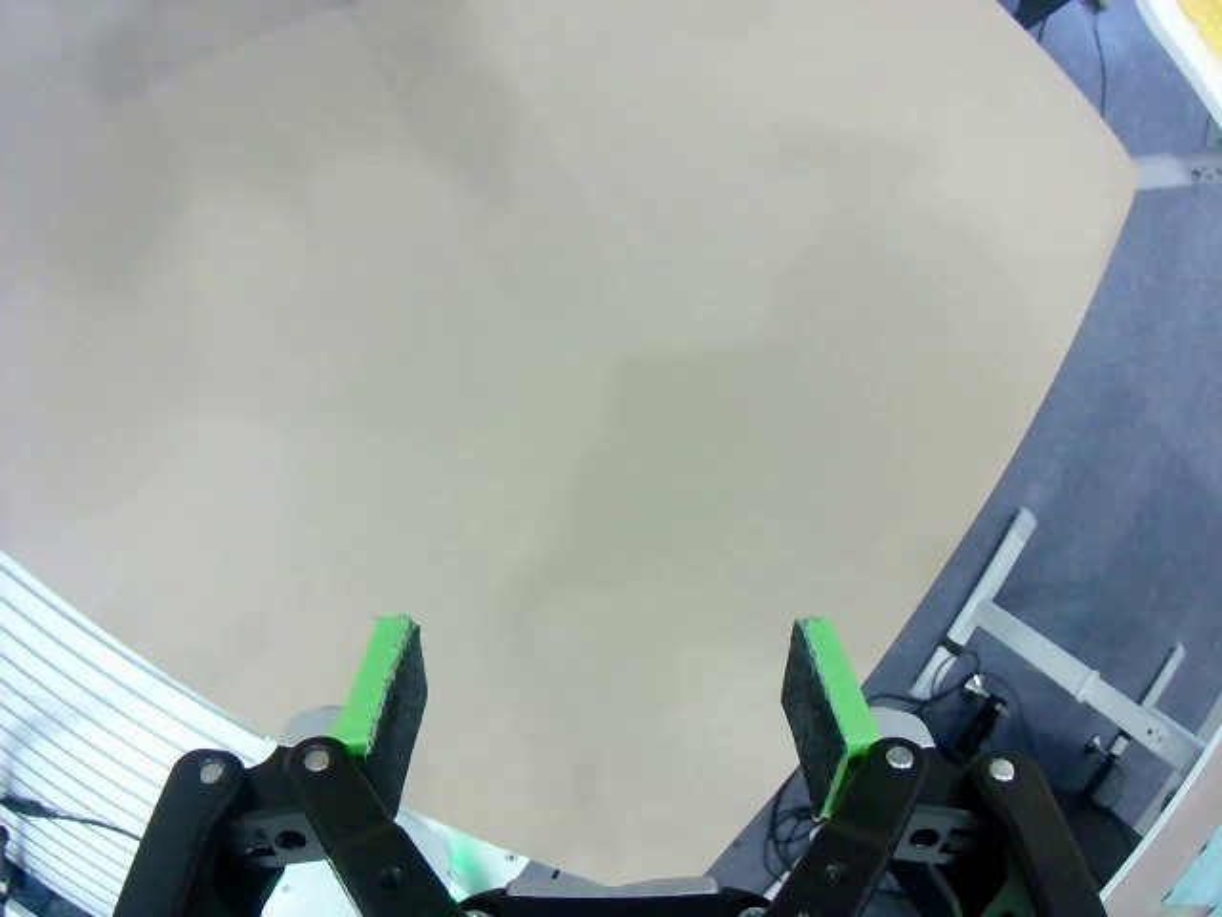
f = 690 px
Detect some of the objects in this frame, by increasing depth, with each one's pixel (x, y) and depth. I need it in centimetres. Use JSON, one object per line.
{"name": "white slatted panel", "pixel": [88, 726], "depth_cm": 45.6}
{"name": "grey metal stand", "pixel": [1140, 723], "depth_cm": 86.4}

